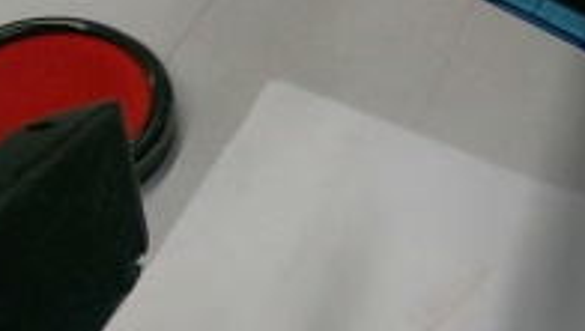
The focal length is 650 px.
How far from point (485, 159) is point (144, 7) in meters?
0.136

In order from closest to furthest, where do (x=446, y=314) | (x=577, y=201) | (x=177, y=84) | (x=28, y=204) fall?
(x=28, y=204)
(x=446, y=314)
(x=577, y=201)
(x=177, y=84)

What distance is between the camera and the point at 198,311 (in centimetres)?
18.8

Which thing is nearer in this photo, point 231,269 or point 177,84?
point 231,269

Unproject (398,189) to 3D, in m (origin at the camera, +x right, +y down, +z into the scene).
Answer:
(0.035, 0.008, 0.212)

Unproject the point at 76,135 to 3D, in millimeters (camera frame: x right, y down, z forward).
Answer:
(-23, -3, 76)

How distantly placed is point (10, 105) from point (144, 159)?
0.042 m

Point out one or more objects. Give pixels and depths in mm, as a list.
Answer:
- white paper (407,308): 189 mm

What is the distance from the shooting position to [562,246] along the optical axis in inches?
7.95

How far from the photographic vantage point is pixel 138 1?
255mm

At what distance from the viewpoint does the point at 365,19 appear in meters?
0.256

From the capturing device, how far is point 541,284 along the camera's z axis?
0.637 ft

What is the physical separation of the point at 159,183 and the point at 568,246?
0.436 feet

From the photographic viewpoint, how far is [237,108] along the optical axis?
0.751 feet

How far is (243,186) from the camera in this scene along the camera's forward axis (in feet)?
0.693

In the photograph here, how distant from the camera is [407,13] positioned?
25.9 centimetres

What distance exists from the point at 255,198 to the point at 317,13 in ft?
0.285

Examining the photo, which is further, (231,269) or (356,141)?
(356,141)
